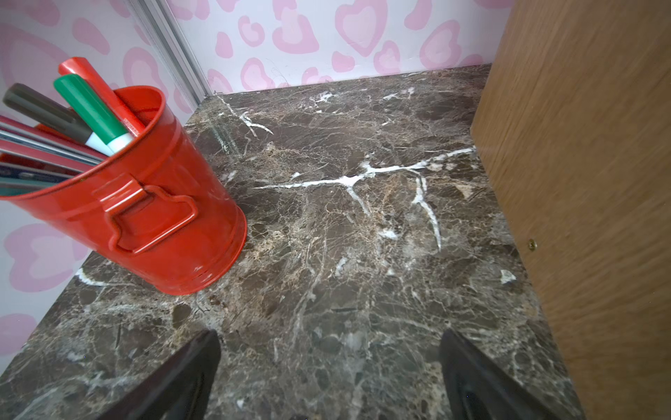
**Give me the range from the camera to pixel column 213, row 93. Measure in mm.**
428 millimeters

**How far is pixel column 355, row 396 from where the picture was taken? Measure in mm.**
136 millimeters

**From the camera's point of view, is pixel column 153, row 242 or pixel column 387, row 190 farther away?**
pixel column 387, row 190

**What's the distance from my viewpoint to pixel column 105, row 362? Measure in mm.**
170 millimeters

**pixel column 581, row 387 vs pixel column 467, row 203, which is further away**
pixel column 467, row 203

